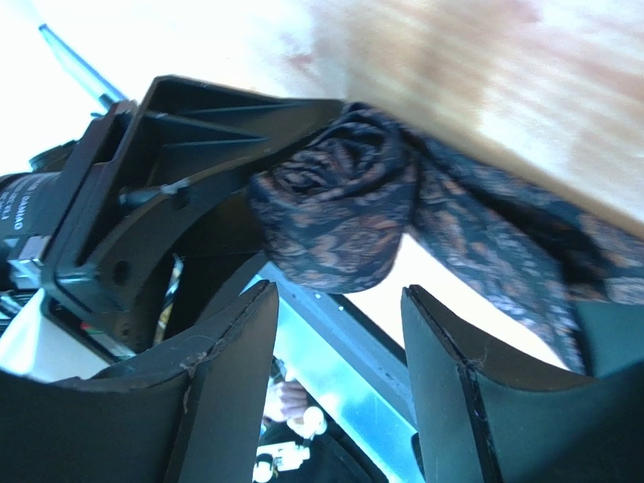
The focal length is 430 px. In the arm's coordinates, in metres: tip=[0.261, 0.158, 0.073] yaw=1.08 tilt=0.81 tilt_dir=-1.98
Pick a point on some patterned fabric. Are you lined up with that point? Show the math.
Patterned fabric: pixel (375, 183)
Spot straight below the gripper: (440, 202)
Offset right in the picture ~ -0.019 m
Offset up in the picture ~ 0.012 m
Picture right, in the arm's axes = (cos(yaw), sin(yaw)) = (cos(1.08), sin(1.08)) = (0.471, 0.882)
Picture up, in the arm's axes = (-sin(yaw), cos(yaw)) = (-0.882, 0.471)
Move = offset right * picture right + offset up * picture up = -0.019 * (0.471, 0.882) + 0.012 * (-0.882, 0.471) = (-0.020, -0.011) m
Target = tip + move = (0.261, 0.158) + (-0.020, -0.011) = (0.241, 0.147) m
Length of the move = sqrt((-0.020)**2 + (-0.011)**2) = 0.023 m
Lined up (within 0.02 m)? 0.023 >= 0.02, so no
